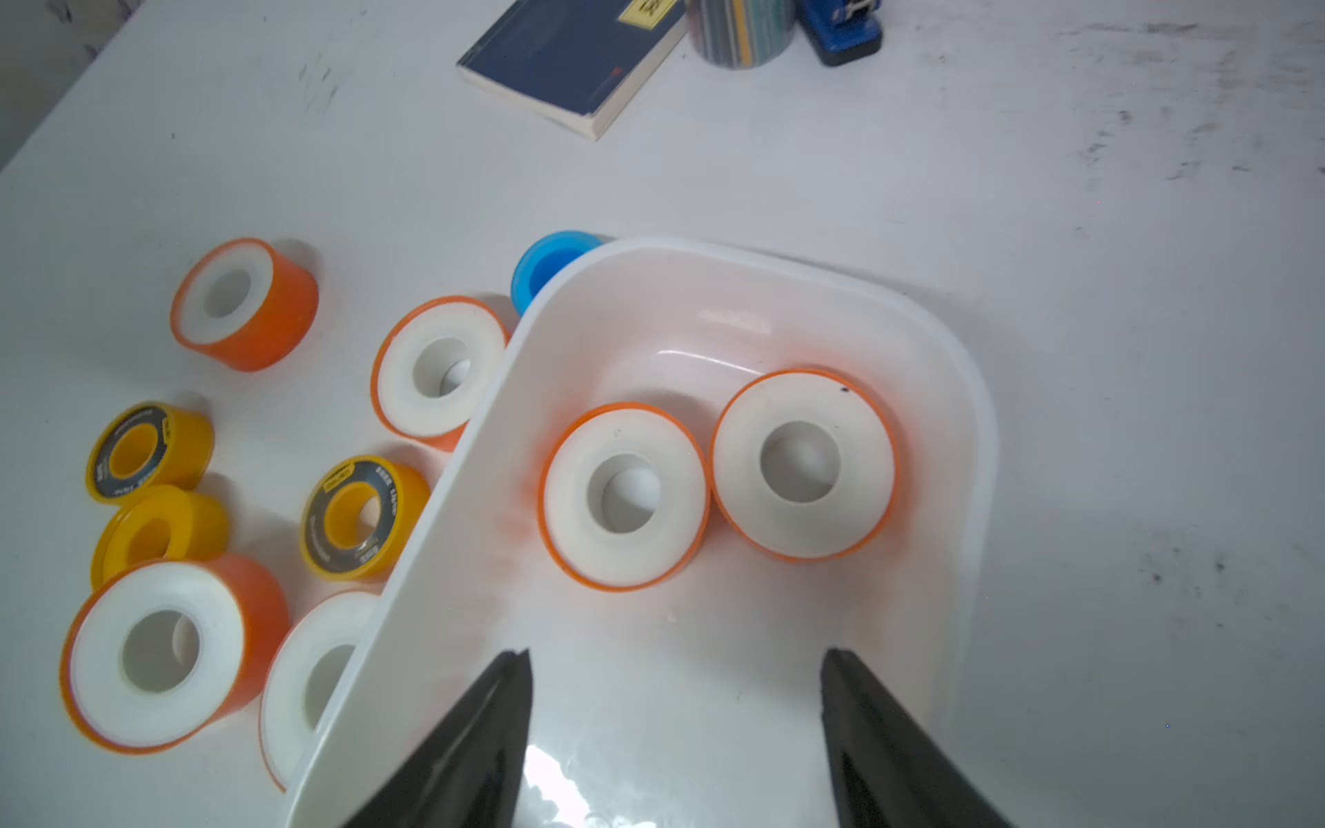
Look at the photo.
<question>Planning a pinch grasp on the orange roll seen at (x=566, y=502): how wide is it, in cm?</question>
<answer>7.0 centimeters</answer>
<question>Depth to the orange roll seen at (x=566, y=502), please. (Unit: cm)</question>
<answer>19.0 centimeters</answer>
